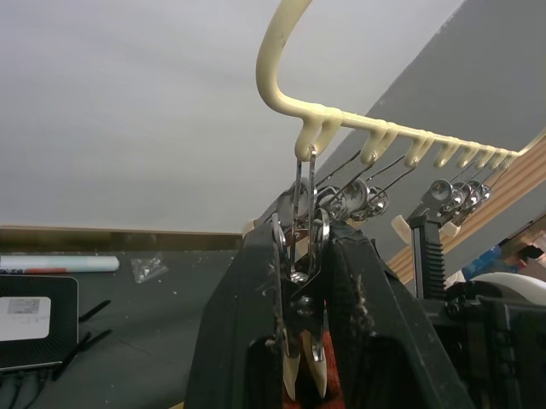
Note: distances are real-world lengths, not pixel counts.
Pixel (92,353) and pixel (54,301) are 6 in apart.
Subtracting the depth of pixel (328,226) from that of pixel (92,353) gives 29 in.
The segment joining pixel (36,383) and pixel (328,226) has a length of 37 in.
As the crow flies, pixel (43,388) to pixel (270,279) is 37 in.
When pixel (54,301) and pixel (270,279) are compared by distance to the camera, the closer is pixel (270,279).
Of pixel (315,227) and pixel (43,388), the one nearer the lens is pixel (315,227).
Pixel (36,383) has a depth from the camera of 29 in.
